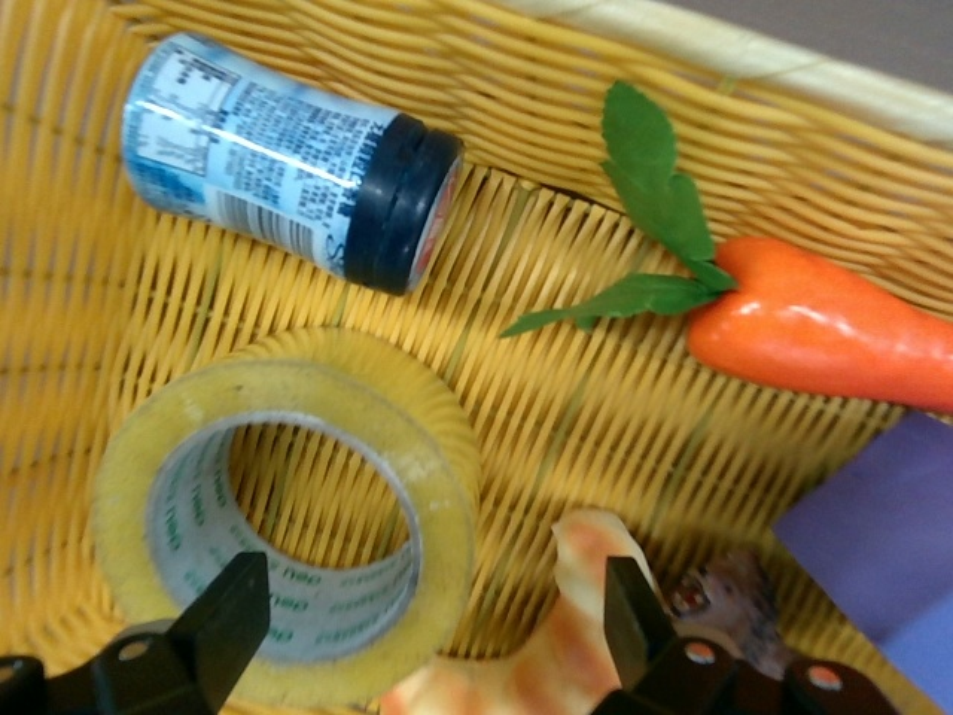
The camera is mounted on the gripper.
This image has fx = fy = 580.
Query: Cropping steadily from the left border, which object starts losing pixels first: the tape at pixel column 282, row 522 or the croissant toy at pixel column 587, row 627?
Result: the tape
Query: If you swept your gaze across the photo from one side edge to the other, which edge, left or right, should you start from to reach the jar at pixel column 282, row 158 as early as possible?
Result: left
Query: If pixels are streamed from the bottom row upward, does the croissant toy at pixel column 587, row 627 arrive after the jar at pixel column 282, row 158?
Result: no
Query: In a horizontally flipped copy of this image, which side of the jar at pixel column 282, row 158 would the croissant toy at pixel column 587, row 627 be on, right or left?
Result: left
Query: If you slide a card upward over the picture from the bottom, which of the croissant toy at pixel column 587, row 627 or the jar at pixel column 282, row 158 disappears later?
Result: the jar
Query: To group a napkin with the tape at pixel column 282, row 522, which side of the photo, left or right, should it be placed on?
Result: left
